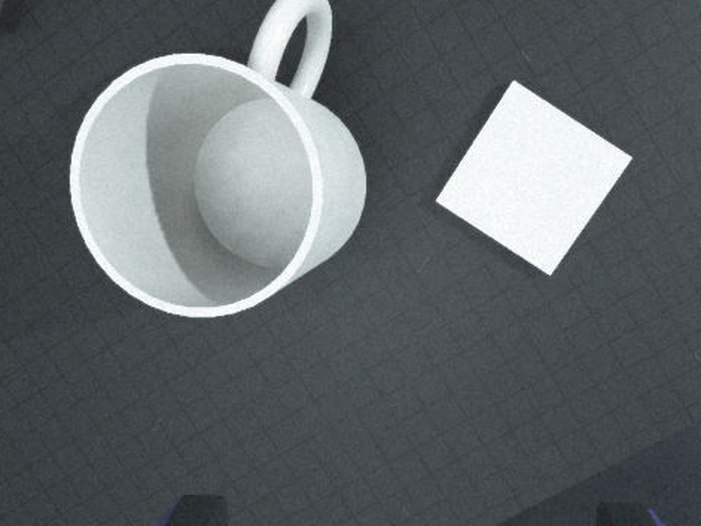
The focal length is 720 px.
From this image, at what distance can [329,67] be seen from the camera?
0.333 m

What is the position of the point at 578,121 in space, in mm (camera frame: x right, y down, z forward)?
(102, -63, 319)

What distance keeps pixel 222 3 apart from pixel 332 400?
0.192m

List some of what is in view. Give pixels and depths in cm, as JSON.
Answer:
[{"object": "mug", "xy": [219, 172], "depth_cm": 34.3}, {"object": "tile", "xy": [533, 178], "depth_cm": 31.8}]

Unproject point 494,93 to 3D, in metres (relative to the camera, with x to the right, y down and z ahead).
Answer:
(0.065, -0.076, 0.323)

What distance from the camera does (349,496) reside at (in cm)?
35.8

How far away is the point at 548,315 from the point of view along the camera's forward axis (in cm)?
33.2

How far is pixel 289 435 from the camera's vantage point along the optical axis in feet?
1.175

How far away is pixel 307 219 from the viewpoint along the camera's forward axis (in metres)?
0.339

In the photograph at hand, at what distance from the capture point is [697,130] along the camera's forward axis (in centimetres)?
31.2

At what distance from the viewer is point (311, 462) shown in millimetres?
358

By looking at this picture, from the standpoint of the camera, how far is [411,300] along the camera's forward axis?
341 millimetres
